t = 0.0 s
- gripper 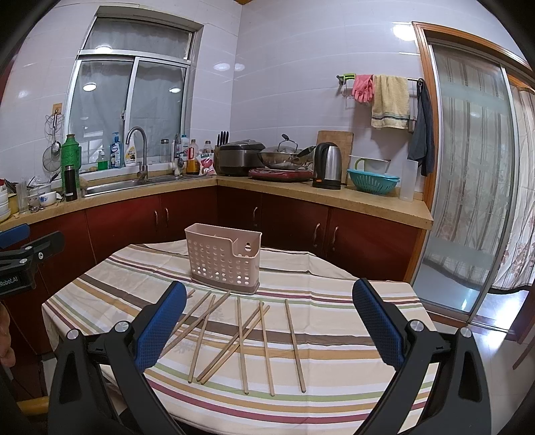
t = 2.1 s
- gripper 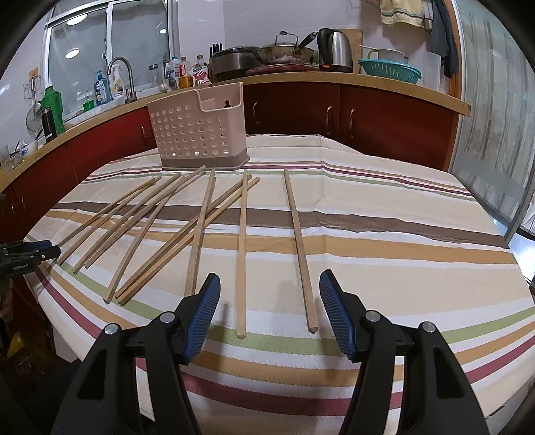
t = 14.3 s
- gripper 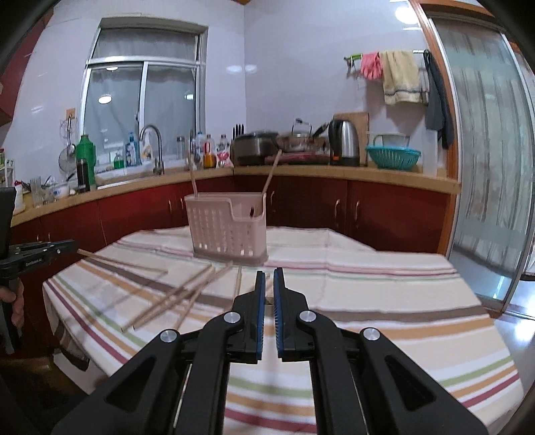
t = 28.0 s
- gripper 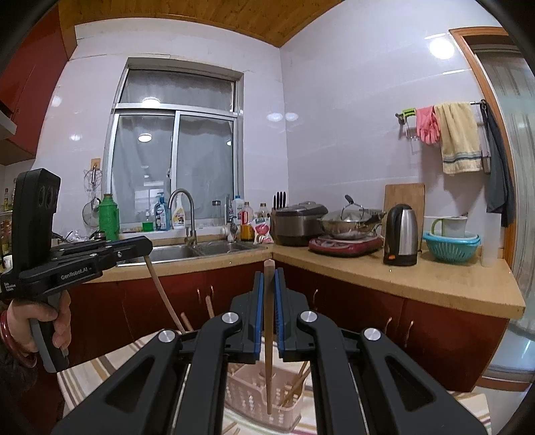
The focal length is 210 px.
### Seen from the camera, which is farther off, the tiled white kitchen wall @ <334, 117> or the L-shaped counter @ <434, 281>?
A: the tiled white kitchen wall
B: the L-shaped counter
A: the tiled white kitchen wall

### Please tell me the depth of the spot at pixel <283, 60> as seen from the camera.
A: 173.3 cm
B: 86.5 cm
A: 173.3 cm

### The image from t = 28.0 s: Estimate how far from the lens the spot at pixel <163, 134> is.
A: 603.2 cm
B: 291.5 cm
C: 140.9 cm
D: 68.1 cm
C: 140.9 cm

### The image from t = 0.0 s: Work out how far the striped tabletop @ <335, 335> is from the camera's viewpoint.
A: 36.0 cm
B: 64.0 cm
A: 36.0 cm

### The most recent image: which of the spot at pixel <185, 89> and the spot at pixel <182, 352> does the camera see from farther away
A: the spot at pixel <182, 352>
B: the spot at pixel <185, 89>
B: the spot at pixel <185, 89>

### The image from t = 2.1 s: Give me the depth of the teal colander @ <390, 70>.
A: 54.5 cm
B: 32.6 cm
A: 54.5 cm

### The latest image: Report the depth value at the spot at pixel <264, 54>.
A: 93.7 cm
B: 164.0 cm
B: 164.0 cm

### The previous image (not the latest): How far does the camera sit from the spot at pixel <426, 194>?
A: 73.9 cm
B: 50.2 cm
B: 50.2 cm

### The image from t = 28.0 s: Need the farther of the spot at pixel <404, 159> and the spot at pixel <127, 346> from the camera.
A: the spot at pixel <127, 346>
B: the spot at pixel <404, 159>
B: the spot at pixel <404, 159>

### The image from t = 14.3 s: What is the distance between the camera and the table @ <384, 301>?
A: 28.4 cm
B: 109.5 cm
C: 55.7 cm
A: 28.4 cm

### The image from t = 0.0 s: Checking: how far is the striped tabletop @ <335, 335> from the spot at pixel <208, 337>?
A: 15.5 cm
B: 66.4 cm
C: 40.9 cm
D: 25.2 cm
D: 25.2 cm

